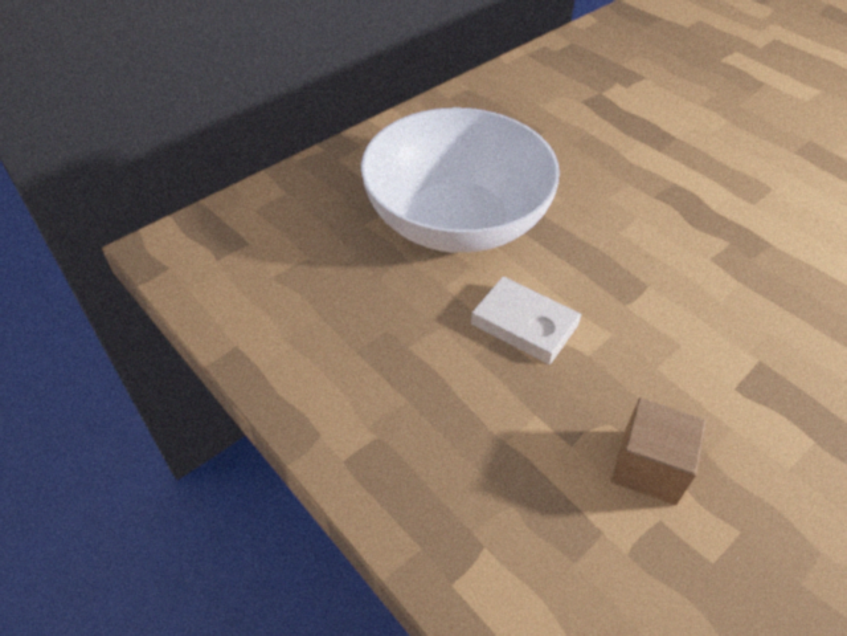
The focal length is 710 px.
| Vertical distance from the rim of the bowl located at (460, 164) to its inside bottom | 4.9 cm |
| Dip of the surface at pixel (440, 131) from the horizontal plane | 67 degrees |
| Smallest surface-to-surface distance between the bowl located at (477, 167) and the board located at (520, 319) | 2.3 cm |
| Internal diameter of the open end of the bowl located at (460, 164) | 14.6 cm |
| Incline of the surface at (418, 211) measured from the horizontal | 0 degrees |
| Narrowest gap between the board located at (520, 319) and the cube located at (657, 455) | 6.7 cm |
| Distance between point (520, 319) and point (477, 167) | 16.9 cm |
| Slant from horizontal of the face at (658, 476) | 90 degrees |
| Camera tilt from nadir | 40 degrees |
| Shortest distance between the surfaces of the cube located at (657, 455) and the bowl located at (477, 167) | 15.0 cm |
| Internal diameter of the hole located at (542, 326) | 1.9 cm |
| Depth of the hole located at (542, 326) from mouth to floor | 0.4 cm |
